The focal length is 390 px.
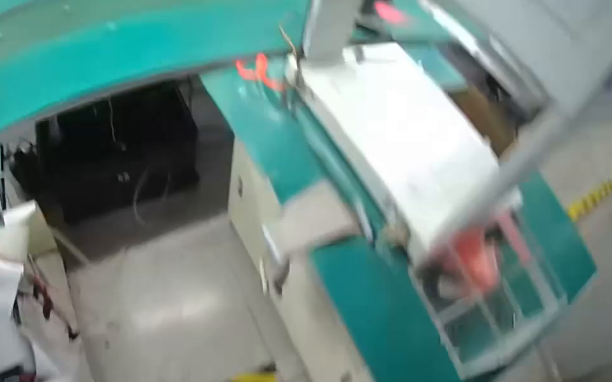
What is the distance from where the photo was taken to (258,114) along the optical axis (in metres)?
0.98

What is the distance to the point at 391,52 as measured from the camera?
3.771ft

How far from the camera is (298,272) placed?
94.2 centimetres

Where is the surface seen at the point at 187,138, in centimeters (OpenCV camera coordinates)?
(-46.0, -22.2, 150.9)

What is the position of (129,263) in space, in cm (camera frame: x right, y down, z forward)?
(-68.8, 27.2, 140.2)

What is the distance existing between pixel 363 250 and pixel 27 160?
1409 millimetres

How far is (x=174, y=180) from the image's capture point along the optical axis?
150.4 cm

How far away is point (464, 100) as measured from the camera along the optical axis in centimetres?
107.3

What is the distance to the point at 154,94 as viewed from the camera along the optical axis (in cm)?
143.9

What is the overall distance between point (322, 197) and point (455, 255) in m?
0.31

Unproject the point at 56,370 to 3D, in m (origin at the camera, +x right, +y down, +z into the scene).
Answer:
(-0.469, 0.326, 0.570)

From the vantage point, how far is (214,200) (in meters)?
1.66

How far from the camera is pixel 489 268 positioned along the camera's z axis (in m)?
0.74

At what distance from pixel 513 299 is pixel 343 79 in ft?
2.23

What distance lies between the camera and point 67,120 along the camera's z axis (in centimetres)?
131.3
